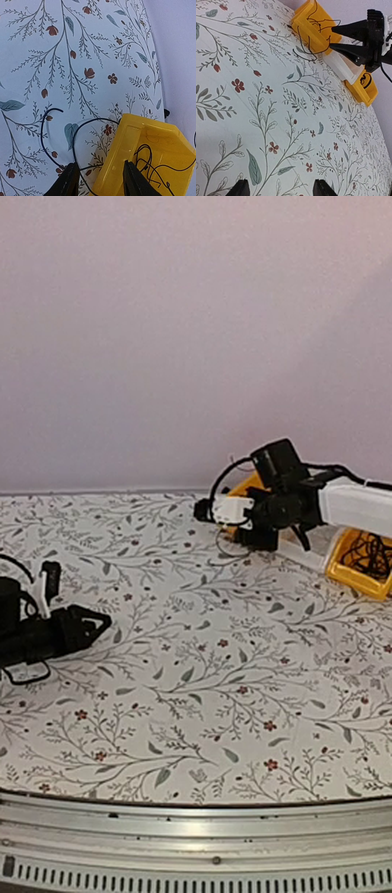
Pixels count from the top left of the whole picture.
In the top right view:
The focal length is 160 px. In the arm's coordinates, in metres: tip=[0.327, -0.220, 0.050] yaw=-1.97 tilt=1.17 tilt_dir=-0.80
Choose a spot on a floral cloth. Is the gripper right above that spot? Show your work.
Floral cloth: pixel (228, 105)
Going straight down, the gripper lands at: (244, 187)
Error right in the picture ≈ -0.027 m
Error up in the picture ≈ 0.075 m
Picture right, in the arm's axes = (cos(yaw), sin(yaw)) = (cos(-1.97), sin(-1.97)) = (-0.389, -0.921)
Picture up, in the arm's axes = (-sin(yaw), cos(yaw)) = (0.921, -0.389)
Move = error right · picture right + error up · picture up = -0.027 · (-0.389, -0.921) + 0.075 · (0.921, -0.389) = (0.080, -0.004) m
Target = tip + move = (0.327, -0.220) + (0.080, -0.004) = (0.407, -0.224) m
Distance to move = √(0.080² + (-0.004)²) = 0.080 m
Lined up (within 0.02 m)? 0.080 ≥ 0.02, so no
